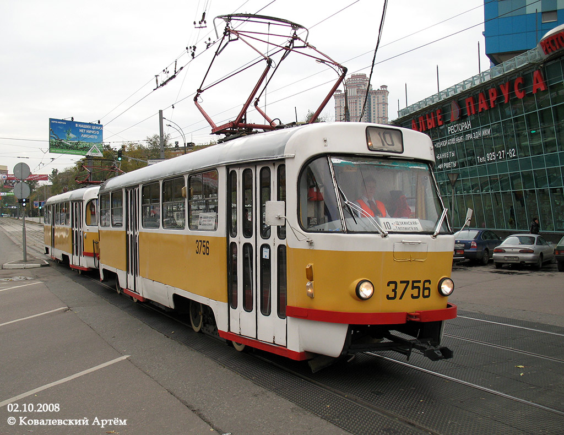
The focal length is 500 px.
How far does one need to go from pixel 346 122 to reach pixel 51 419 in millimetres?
4240

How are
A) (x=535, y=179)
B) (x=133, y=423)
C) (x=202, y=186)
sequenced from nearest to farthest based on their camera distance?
1. (x=133, y=423)
2. (x=202, y=186)
3. (x=535, y=179)

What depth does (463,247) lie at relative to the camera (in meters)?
20.2

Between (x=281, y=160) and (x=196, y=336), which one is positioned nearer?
(x=281, y=160)

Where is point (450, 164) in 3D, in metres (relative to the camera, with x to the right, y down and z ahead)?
(11.53, -3.64, 34.59)

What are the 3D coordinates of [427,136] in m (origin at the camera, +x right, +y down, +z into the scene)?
(1.77, -0.99, 6.17)

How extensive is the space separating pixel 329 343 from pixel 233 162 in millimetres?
2571

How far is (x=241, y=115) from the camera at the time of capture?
8.05 m

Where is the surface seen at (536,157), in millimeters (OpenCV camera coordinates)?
(13522, -3208, 26859)

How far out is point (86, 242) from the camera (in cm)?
1570

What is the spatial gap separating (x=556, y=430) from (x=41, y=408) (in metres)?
4.91

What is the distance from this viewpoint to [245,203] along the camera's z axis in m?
6.26

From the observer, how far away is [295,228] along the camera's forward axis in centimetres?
546

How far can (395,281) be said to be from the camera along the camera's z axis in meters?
5.24

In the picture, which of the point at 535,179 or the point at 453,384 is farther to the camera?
the point at 535,179

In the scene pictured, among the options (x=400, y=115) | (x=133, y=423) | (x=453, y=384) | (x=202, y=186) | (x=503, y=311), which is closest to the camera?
(x=133, y=423)

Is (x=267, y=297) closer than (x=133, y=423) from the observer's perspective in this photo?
No

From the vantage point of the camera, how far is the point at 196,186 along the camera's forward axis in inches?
295

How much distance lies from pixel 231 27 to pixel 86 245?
910 cm

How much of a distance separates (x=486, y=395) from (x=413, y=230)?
1.84 meters

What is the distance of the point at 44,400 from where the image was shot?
543 centimetres

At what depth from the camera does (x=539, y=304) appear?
1098 cm

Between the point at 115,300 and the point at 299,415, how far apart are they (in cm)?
835
